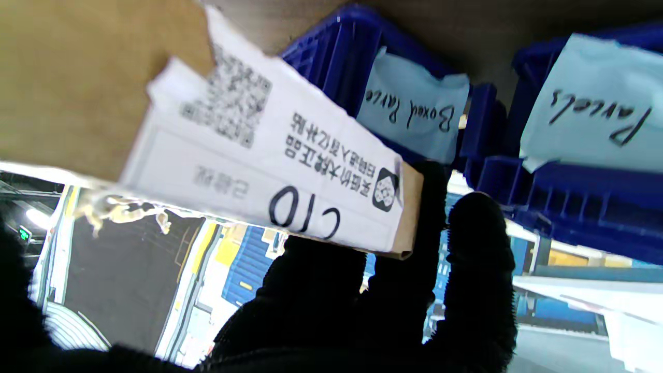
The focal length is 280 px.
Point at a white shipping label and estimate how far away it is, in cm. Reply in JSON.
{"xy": [594, 123], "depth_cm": 19.4}
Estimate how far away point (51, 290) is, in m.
0.845
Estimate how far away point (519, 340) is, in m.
0.389
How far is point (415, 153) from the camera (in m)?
0.303
